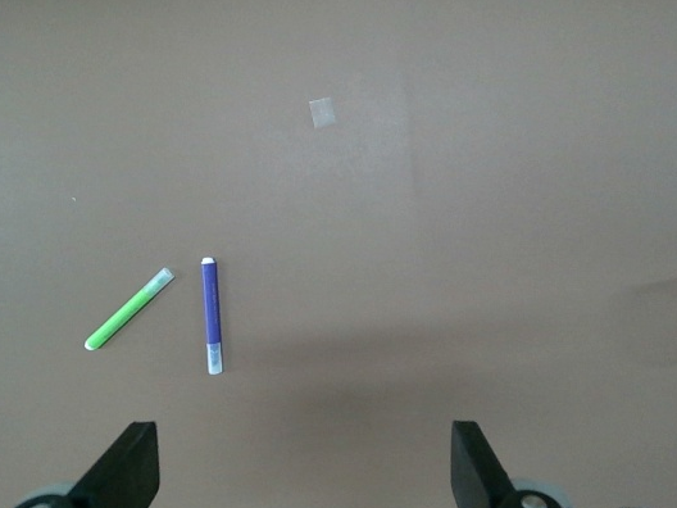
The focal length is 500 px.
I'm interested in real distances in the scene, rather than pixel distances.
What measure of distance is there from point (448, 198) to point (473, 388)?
0.703 ft

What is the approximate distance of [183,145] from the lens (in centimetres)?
55.9

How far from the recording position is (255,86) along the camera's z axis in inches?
21.61

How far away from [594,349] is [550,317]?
60 millimetres

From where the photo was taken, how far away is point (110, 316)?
57.9cm

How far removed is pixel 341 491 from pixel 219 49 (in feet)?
1.714

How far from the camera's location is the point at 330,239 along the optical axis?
1.827 ft

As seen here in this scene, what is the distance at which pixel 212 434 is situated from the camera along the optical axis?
1.909 feet

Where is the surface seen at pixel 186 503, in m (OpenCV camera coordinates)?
(-0.180, 0.296, 0.590)

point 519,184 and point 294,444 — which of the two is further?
point 294,444

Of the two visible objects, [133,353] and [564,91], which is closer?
[564,91]

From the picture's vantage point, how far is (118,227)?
0.570 meters

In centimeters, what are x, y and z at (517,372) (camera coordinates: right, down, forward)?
(19.9, 13.2, 55.5)

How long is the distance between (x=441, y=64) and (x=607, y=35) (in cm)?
17.7

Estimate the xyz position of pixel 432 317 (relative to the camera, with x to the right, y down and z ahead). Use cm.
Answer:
(10.5, 7.1, 55.6)

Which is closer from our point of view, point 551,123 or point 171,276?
point 551,123

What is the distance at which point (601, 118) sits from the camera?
0.529 meters

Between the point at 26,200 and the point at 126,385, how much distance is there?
246 mm

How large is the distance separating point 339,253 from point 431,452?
0.818 ft

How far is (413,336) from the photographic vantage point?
0.559m

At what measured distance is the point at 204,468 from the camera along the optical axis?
586mm
